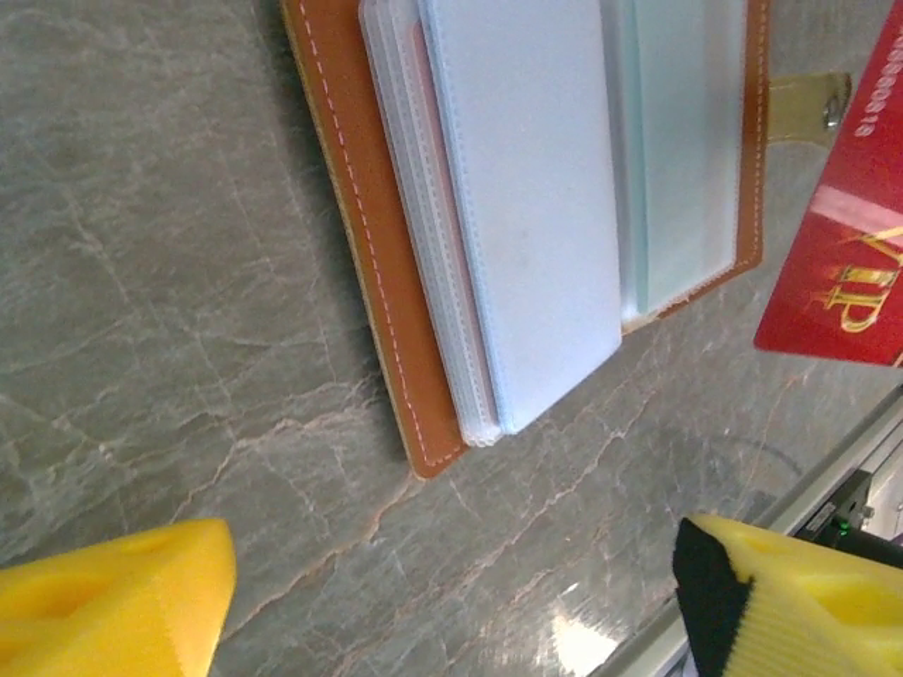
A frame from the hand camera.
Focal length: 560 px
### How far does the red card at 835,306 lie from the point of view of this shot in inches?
5.1 inches

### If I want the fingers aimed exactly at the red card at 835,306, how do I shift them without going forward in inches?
3.5 inches to the right, 0.9 inches up

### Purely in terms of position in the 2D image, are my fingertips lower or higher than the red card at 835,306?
lower

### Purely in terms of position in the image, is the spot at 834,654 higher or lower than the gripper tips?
lower

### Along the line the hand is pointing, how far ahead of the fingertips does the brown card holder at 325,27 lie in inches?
1.4 inches

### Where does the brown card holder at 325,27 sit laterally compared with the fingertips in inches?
0.9 inches to the left

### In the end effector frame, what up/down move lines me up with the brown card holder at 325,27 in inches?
3.1 inches up

